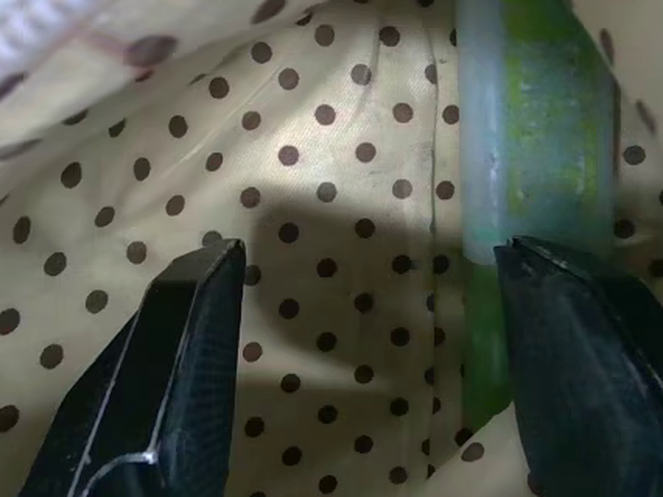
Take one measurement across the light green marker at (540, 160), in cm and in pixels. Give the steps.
Physical size ≈ 2.6 cm
Edge pixels: (461, 163), (615, 159)
Size in the image = sqrt((615 - 461)^2 + (163 - 159)^2) = 154 px
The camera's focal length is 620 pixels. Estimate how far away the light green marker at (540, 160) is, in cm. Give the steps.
Distance from the camera = focal length * physical size / size in the image = 620 * 2.6 / 154 = 10.5 cm
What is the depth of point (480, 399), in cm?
9.8
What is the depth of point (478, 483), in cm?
8.7
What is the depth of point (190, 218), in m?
0.11
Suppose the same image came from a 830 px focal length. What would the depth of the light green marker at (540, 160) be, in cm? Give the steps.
Distance from the camera = focal length * physical size / size in the image = 830 * 2.6 / 154 = 14.0 cm
